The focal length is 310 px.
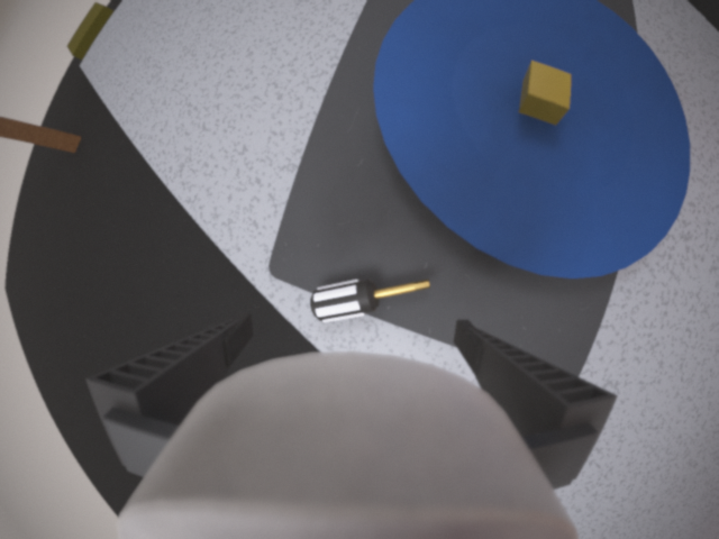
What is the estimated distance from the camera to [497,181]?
19.1 centimetres

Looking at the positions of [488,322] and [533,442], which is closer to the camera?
[533,442]

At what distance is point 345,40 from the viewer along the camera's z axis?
0.222 meters

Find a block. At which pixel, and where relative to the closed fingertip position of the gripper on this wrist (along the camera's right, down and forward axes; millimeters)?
(545,93), offset (123, -143, 3)

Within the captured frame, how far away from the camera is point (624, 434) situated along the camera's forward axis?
0.570 feet

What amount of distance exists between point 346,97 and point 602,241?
21.8cm

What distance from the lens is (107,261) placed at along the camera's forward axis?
159.4 cm

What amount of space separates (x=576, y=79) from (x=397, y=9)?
0.534 feet

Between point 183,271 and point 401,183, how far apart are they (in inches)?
58.79

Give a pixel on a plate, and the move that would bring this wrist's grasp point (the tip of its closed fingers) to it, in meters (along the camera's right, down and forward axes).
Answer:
(525,164), offset (0.118, -0.103, 0.037)

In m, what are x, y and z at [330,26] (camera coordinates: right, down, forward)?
(-0.026, -0.223, 0.225)

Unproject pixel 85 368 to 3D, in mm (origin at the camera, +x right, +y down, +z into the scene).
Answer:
(-2262, 822, 1779)

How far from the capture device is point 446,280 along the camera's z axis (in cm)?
20.9

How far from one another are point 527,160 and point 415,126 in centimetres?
8.3

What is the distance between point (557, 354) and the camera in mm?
189

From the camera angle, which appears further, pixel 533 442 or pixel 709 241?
pixel 709 241

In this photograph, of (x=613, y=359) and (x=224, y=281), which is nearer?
(x=613, y=359)

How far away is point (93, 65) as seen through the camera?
338 millimetres

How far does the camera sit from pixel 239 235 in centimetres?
25.2

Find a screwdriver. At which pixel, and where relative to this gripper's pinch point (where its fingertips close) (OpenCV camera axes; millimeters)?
(354,298), offset (0, -11, 51)
